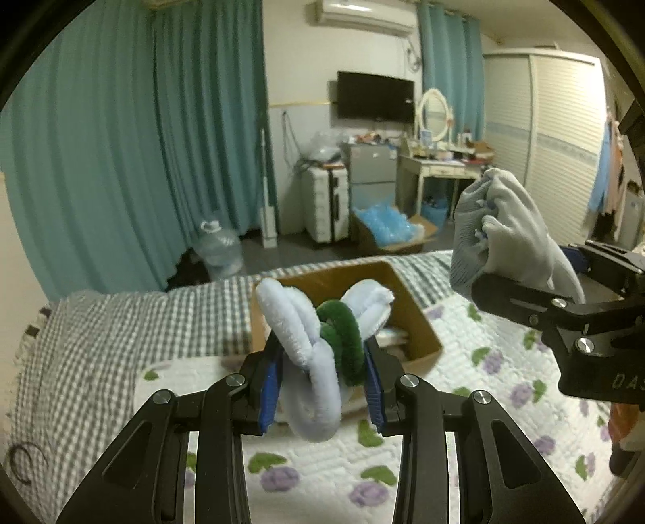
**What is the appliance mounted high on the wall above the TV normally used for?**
It is used to cool or heat the air in a room.

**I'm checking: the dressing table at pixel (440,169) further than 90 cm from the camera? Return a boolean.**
True

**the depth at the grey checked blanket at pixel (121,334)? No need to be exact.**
38 cm

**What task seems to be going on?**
Handling soft fabric items over a box

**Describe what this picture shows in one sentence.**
In a bedroom with teal curtains, a black gripper holds a fuzzy white and green bundle above a bed with an open cardboard box on it, while another gripper on the right holds a grey fabric item.

